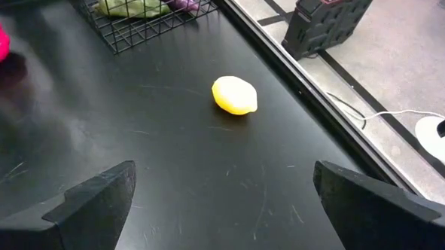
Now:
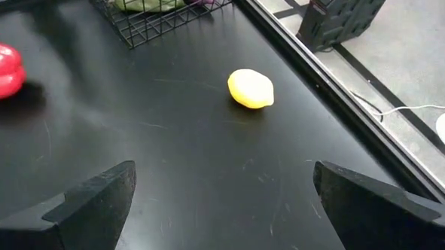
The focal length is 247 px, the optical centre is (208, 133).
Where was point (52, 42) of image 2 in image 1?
[34, 46]
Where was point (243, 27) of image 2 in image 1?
[228, 34]
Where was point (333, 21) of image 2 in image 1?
[317, 28]
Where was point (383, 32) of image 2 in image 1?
[365, 39]
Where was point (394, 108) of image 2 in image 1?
[376, 112]
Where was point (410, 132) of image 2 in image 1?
[391, 136]
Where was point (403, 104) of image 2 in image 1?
[385, 109]
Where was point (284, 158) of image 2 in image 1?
[267, 164]
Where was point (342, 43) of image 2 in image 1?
[327, 49]
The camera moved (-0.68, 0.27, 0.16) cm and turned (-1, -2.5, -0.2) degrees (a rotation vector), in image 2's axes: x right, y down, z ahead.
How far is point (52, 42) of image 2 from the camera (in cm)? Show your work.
In image 1: (34, 46)
Lens distortion: small
With the camera's turn undone = (34, 46) rotated by (1, 2.5, 0.2) degrees = (49, 43)
Disparity in x = 49 − 52 = -3 px, too small to triangulate
Estimated depth ≈ 42.6 cm
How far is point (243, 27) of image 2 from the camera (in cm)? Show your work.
In image 1: (228, 34)
Lens distortion: small
With the camera's turn undone = (228, 34) rotated by (1, 2.5, 0.2) degrees = (239, 29)
Disparity in x = 239 − 243 = -4 px, too small to triangulate
Estimated depth ≈ 45.9 cm
